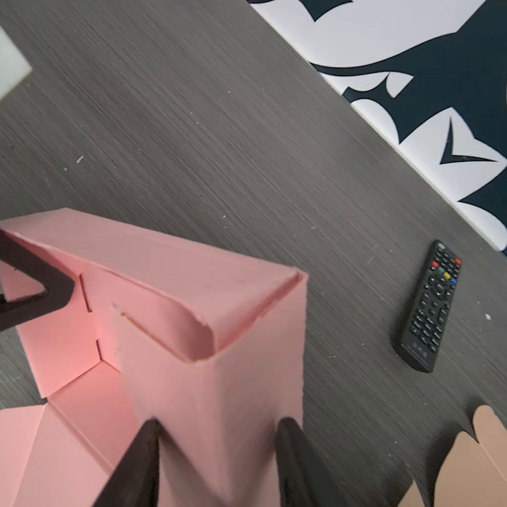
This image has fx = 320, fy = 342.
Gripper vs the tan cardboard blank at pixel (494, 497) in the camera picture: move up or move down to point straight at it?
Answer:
down
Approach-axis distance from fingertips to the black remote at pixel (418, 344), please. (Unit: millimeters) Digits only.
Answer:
203
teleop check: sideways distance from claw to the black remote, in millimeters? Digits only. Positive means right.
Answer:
217
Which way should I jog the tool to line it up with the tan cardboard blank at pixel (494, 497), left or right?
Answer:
right
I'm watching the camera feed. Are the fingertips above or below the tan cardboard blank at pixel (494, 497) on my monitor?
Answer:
above
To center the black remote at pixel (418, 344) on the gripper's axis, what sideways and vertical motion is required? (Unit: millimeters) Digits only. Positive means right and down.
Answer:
217, 153
